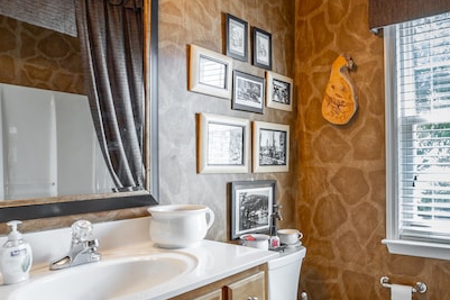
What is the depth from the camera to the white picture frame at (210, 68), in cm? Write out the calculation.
Edges: (188, 45), (229, 98)
Physical size parallel to the image plane ≈ 33.5 cm
Apparent size = √((229 − 188)² + (98 − 45)²) = 67 px
Focal length ≈ 370 px
Depth = focal length × physical size ÷ apparent size = 370 × 33.5 ÷ 67 = 185.0 cm
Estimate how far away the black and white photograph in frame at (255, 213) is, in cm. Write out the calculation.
Edges: (235, 180), (235, 240)
Physical size parallel to the image plane ≈ 33.9 cm
Apparent size = 240 − 180 = 60 px
Depth = focal length × physical size ÷ apparent size = 370 × 33.9 ÷ 60 = 209.1 cm
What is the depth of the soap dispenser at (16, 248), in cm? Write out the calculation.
Edges: (12, 220), (18, 283)
Physical size parallel to the image plane ≈ 17.3 cm
Apparent size = √((18 − 12)² + (283 − 220)²) = 63 px
Depth = focal length × physical size ÷ apparent size = 370 × 17.3 ÷ 63 = 101.6 cm
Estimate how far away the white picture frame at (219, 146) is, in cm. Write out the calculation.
Edges: (222, 115), (222, 174)
Physical size parallel to the image plane ≈ 30.2 cm
Apparent size = 174 − 115 = 59 px
Depth = focal length × physical size ÷ apparent size = 370 × 30.2 ÷ 59 = 189.4 cm
